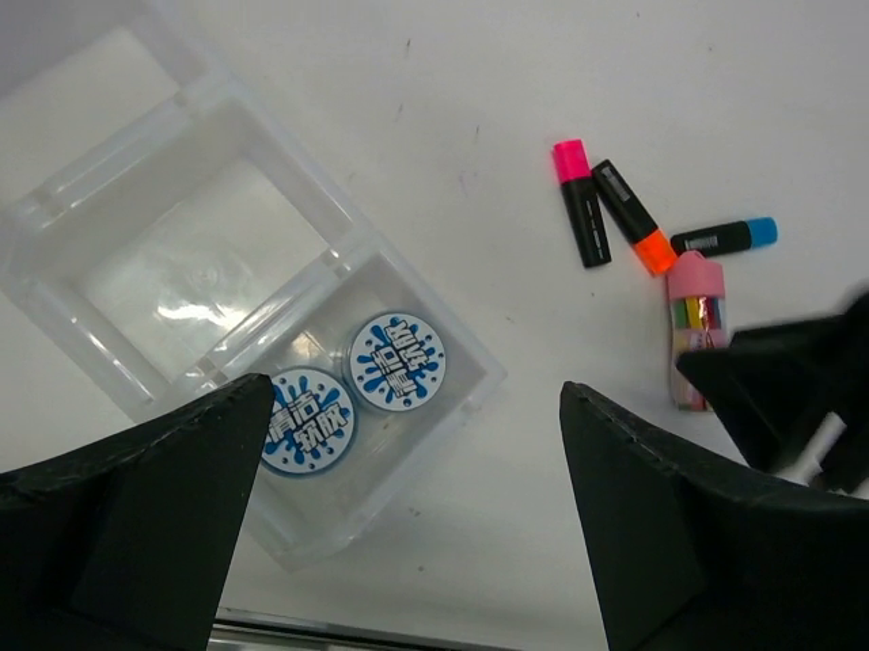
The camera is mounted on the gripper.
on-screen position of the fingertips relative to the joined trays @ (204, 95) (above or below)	below
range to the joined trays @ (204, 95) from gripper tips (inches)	9.7
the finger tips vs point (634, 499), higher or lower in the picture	higher
